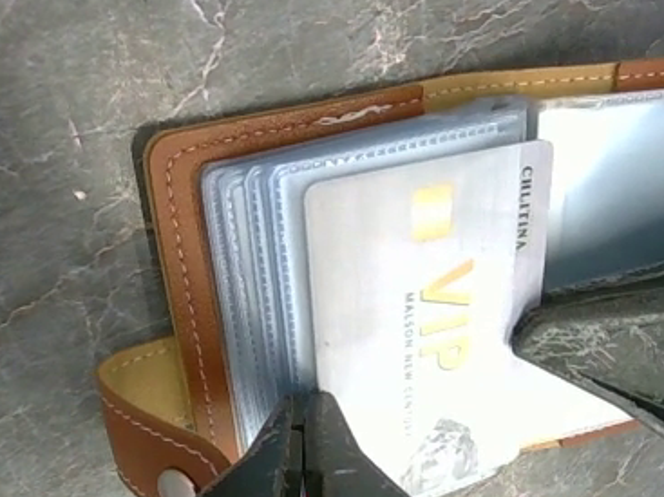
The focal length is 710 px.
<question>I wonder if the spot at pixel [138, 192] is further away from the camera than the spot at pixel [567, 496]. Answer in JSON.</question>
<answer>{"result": false}</answer>
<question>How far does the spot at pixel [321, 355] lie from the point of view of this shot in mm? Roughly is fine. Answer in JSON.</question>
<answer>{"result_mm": 141}</answer>
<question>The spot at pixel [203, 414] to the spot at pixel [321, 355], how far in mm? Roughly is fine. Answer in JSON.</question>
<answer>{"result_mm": 27}</answer>
